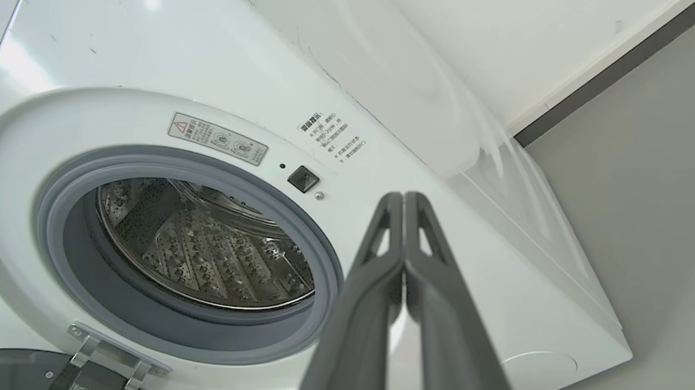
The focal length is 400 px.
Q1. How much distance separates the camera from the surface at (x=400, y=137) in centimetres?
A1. The camera is separated from the surface at (x=400, y=137) by 33.2 cm.

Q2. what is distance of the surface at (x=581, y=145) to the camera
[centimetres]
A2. The camera sees the surface at (x=581, y=145) at a depth of 80.9 cm.

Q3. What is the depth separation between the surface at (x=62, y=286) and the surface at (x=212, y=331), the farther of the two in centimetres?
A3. The surface at (x=212, y=331) is more remote from the camera than the surface at (x=62, y=286) by 8.5 cm.

